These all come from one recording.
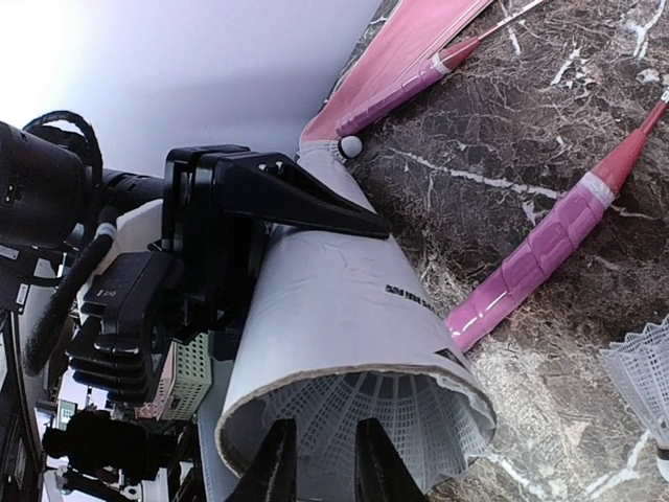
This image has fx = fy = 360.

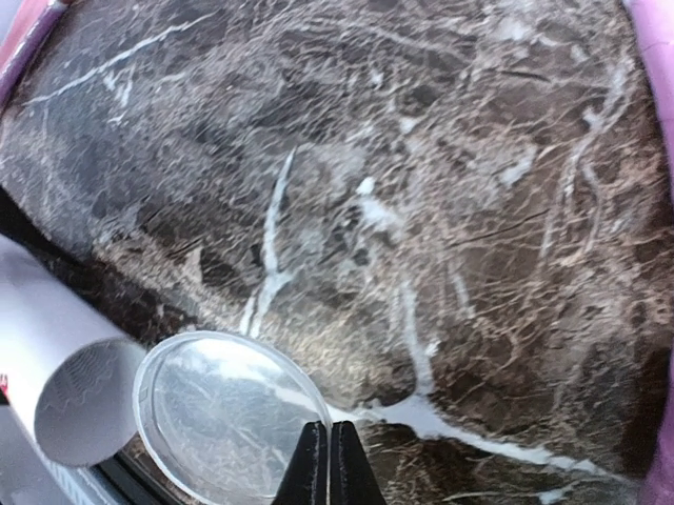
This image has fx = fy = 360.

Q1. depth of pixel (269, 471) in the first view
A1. 66 mm

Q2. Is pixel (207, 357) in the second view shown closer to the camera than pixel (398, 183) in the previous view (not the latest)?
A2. yes

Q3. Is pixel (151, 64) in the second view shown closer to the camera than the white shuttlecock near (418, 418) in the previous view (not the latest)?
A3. no

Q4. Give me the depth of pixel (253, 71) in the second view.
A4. 135 mm

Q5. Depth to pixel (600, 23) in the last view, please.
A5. 81 mm

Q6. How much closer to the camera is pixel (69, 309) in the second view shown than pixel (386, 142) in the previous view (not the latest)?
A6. 260 mm

